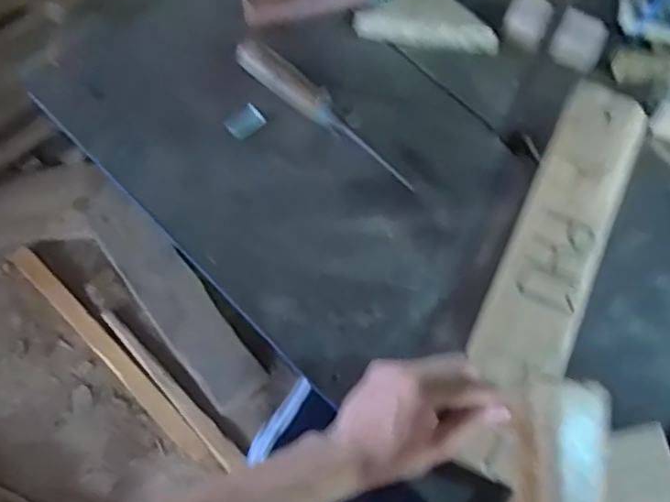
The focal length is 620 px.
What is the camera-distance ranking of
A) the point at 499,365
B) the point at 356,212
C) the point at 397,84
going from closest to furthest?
the point at 499,365
the point at 356,212
the point at 397,84

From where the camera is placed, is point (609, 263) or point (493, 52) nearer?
point (609, 263)

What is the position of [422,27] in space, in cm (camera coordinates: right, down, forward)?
(9.0, -23.3, 68.7)

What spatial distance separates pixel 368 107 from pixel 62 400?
2.892 ft

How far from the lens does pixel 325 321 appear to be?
544 millimetres

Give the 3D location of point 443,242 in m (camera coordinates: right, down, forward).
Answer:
(0.099, -0.006, 0.592)

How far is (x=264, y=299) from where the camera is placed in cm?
54.8

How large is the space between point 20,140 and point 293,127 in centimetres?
93.7

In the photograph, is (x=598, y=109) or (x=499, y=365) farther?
(x=598, y=109)

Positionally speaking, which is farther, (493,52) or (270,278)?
(493,52)

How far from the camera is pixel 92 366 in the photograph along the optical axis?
120.2 cm

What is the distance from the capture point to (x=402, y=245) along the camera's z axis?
1.917ft

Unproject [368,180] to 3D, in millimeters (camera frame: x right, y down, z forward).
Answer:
(30, -65, 604)

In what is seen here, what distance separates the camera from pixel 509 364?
528 millimetres

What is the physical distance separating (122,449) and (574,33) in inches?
40.28

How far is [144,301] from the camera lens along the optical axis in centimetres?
125.0

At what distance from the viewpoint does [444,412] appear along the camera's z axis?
47.1cm

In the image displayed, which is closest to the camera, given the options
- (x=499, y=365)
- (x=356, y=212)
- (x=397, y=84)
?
(x=499, y=365)

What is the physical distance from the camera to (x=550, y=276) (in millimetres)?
559

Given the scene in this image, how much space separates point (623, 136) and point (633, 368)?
0.224 m

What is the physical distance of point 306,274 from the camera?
22.21 inches

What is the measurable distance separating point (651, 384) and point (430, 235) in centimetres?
23.1

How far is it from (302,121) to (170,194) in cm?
15.0
